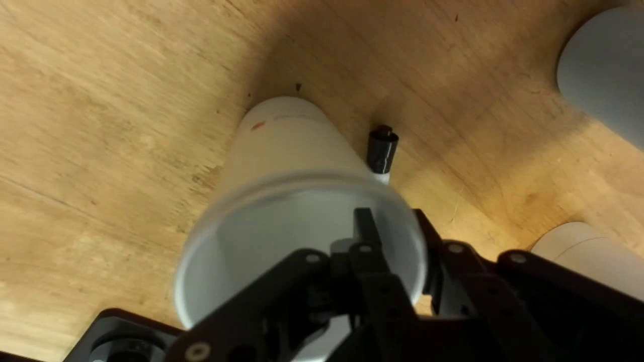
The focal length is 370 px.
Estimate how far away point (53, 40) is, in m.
0.180
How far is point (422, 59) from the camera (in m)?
0.215
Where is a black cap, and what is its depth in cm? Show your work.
Pixel: (383, 139)
Edge pixels: (368, 147), (395, 151)
Apparent size = sqrt((395 - 368)**2 + (151 - 147)**2) = 27 px
Actual size ~ 1.6 cm
Depth = focal length * actual size / apparent size = 370 * 1.6 / 27 = 21.9 cm
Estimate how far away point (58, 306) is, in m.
0.264
